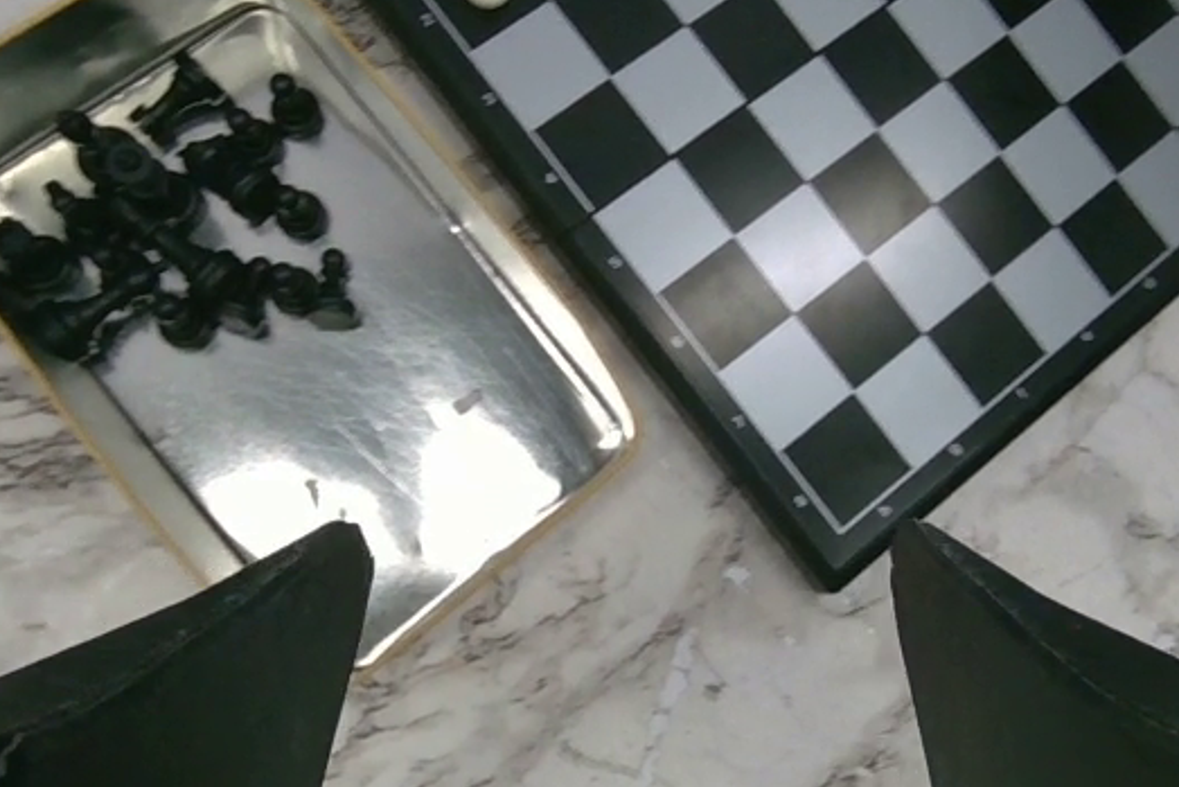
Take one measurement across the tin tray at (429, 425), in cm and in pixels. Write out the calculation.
Real size: about 19.6 cm
Edges: (45, 16), (483, 572)
Size in the image = sqrt((483 - 45)^2 + (572 - 16)^2) = 708 px
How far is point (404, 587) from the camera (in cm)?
30.0
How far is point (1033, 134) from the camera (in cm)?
33.8
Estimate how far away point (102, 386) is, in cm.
29.1
